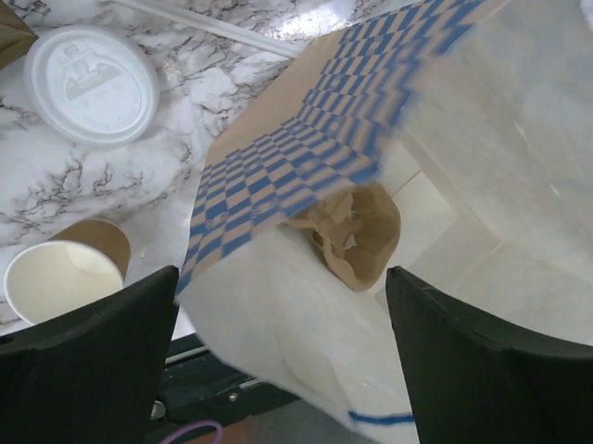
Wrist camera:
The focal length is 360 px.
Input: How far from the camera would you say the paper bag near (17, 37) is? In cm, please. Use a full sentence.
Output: The distance between the camera and the paper bag near (17, 37) comes out to 25.8 centimeters.
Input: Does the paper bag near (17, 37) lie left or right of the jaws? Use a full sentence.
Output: The lateral correction needed for the paper bag near (17, 37) is to the left.
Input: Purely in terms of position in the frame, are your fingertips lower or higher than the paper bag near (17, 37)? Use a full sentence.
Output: In the frame, the fingertips appear lower than the paper bag near (17, 37).
